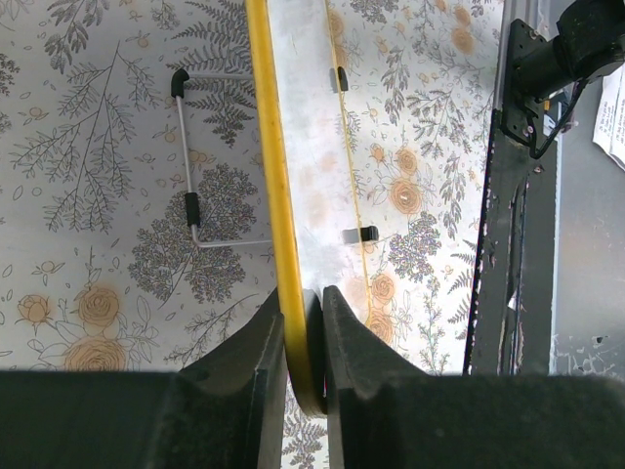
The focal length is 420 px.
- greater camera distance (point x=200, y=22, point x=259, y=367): point x=200, y=22
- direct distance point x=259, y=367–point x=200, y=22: 39.2 centimeters
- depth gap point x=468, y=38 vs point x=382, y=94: 9.2 centimeters
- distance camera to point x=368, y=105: 45.6 centimeters
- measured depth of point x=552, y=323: 50.4 centimeters
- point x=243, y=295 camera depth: 34.8 centimeters
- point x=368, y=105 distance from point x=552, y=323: 34.2 centimeters
